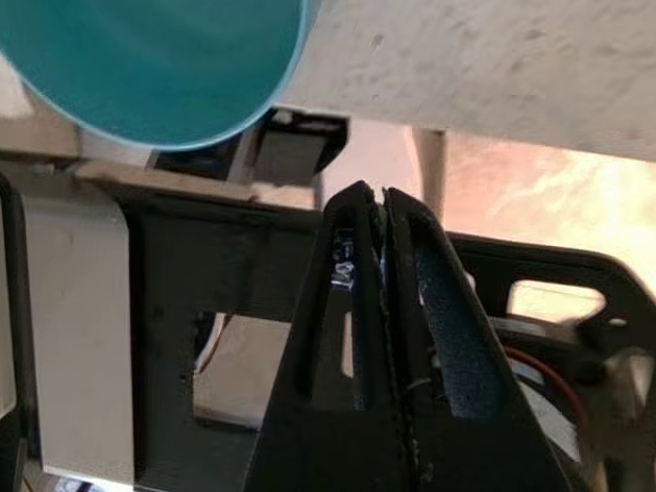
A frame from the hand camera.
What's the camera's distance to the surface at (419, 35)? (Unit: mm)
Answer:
242mm
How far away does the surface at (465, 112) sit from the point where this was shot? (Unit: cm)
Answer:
25.5cm
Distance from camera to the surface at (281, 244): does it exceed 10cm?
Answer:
yes
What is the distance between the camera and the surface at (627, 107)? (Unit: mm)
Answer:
242mm
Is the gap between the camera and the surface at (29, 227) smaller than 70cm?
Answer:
yes
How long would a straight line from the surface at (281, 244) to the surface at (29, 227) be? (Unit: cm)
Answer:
10.8cm
